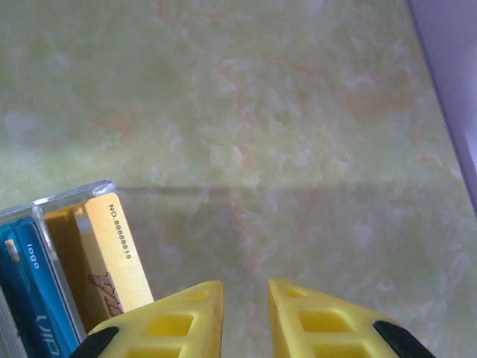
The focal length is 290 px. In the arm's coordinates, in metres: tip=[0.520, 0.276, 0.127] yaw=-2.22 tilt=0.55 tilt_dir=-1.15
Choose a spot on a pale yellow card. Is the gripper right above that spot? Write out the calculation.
Pale yellow card: at (119, 253)
Spot straight below the gripper: (199, 241)
Offset right in the image ≈ -0.044 m
Offset up in the image ≈ 0.007 m, after correcting for the viewing angle (in raw pixels, the point is below the landing spot)
Image right, in the arm's axes = (cos(yaw), sin(yaw)) = (cos(-2.22), sin(-2.22)) = (-0.605, -0.797)
Image up, in the arm's axes = (-sin(yaw), cos(yaw)) = (0.797, -0.605)
Move = offset right × image right + offset up × image up = -0.044 × (-0.605, -0.797) + 0.007 × (0.797, -0.605) = (0.032, 0.031) m
New position = tip + move = (0.520, 0.276) + (0.032, 0.031) = (0.552, 0.307) m
Length of the move = √(0.032² + 0.031²) = 0.045 m
Lined up (within 0.02 m)? 0.045 ≥ 0.02, so no
